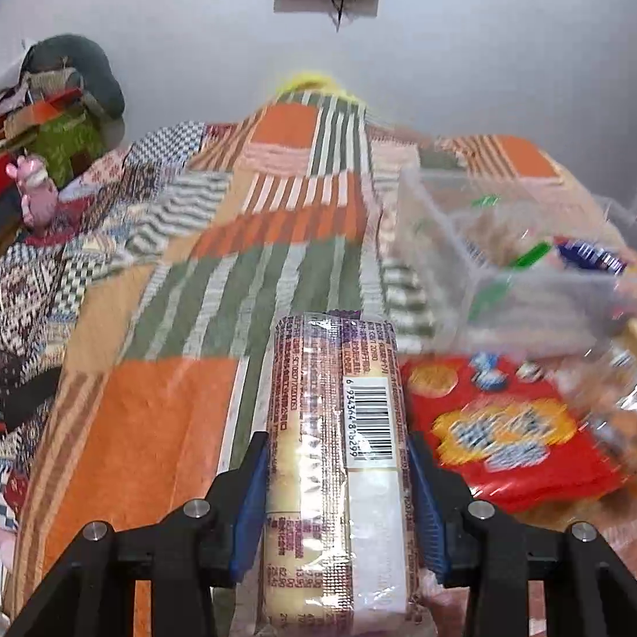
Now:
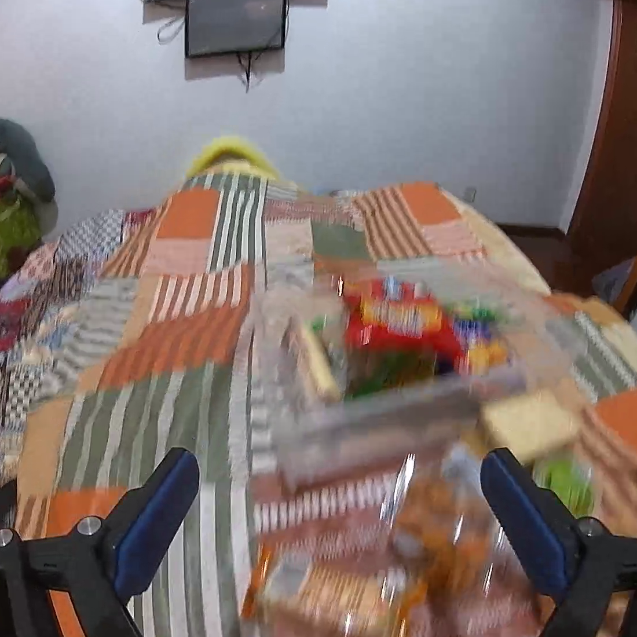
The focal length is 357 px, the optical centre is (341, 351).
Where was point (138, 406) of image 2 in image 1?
[246, 271]
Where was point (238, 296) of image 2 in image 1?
[345, 199]
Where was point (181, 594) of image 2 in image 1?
hidden
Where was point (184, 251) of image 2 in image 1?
[281, 155]
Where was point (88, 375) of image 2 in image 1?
[176, 247]
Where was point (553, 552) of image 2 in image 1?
on the gripper
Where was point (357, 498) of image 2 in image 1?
hidden
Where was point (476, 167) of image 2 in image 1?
[556, 143]
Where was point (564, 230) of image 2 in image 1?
hidden
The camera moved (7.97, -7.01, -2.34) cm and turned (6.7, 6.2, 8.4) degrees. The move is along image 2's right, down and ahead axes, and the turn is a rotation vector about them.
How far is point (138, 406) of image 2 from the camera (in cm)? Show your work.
In image 1: (246, 271)
Lens distortion: too large to triangulate
Estimated depth ~ 29.7 cm
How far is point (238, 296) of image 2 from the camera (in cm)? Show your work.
In image 1: (345, 199)
Lens distortion: too large to triangulate
Estimated depth ~ 51.1 cm
